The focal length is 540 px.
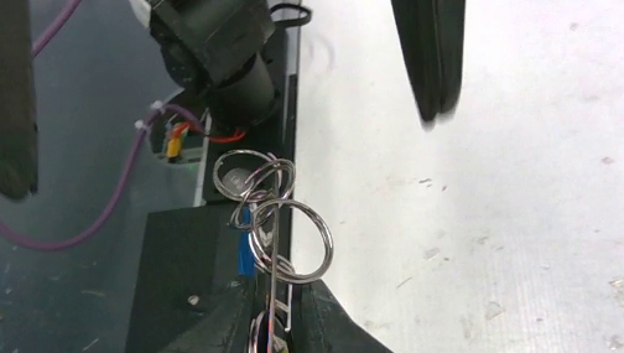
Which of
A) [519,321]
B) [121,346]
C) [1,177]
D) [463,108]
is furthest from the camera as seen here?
[463,108]

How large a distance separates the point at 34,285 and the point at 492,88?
1.434 feet

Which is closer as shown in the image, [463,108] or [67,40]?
[463,108]

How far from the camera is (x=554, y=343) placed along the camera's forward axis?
34.3cm

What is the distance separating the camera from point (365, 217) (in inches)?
16.75

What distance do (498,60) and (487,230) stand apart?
164 millimetres

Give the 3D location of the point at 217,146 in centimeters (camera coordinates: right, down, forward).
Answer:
(-8.7, -2.6, 49.2)

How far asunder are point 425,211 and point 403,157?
53 millimetres

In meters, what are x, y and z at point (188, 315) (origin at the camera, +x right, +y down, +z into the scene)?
(-0.097, 0.109, 0.411)

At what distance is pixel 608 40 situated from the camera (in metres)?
0.46

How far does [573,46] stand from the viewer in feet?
1.52

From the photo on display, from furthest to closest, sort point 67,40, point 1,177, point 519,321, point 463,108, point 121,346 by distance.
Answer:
point 67,40, point 463,108, point 121,346, point 519,321, point 1,177

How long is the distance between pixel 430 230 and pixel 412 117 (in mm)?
108

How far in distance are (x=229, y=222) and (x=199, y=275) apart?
5.1cm

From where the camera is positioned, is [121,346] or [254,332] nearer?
[254,332]

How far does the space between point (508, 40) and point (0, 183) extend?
18.15 inches

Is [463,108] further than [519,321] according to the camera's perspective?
Yes

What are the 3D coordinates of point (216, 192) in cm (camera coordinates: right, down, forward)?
(-8.4, 1.5, 46.8)

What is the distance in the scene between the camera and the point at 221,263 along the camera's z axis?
42.9 cm

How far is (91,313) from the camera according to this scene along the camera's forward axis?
1.437 ft

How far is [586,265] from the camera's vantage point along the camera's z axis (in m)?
0.36

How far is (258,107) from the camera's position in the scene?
0.48 m

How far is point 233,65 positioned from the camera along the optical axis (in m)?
0.41
